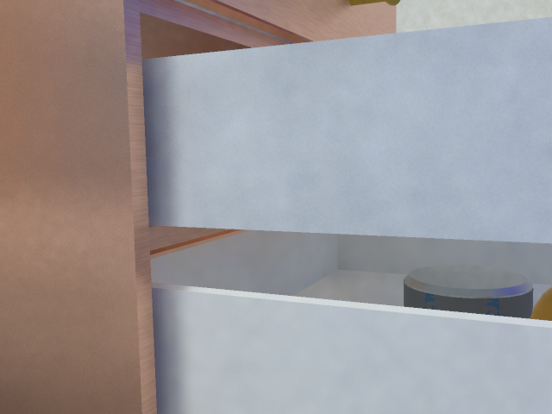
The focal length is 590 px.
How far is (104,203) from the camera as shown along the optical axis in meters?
0.239

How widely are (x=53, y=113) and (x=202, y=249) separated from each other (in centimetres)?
14.7

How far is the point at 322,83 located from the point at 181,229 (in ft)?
0.318

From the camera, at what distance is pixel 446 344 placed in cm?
20.2

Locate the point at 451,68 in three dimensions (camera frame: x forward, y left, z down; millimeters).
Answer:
(192, -58, -45)

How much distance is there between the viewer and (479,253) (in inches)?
21.37

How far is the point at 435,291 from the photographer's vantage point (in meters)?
0.377

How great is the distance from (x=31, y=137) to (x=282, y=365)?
0.471 feet

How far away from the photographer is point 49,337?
0.260 m

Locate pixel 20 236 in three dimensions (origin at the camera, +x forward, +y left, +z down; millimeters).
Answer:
(261, 114, 13)

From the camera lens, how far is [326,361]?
0.222 m

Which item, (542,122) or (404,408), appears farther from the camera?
(404,408)

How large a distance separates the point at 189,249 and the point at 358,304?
159 mm

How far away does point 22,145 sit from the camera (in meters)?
0.255

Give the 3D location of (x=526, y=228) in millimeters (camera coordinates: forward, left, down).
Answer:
(187, -80, 7)

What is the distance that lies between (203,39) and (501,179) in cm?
17.0

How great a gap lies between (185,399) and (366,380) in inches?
3.29

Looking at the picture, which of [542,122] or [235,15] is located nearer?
[542,122]

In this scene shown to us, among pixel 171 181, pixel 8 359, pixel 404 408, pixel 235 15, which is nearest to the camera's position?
pixel 404 408

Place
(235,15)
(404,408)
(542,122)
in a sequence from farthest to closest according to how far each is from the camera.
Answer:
(235,15) > (404,408) > (542,122)

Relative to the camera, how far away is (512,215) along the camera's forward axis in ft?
0.619

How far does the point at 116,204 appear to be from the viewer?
23.6 centimetres
